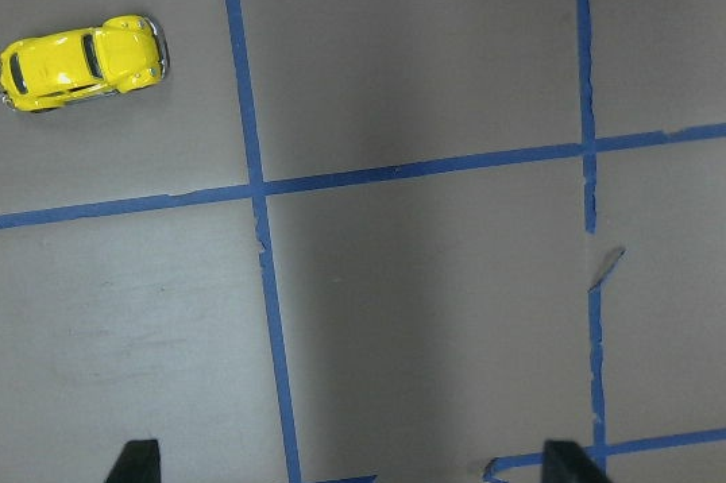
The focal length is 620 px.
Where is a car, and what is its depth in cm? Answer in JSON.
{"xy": [46, 73], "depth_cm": 40.5}
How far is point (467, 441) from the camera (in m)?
0.489
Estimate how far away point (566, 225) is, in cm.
46.1
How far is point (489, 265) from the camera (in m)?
0.465
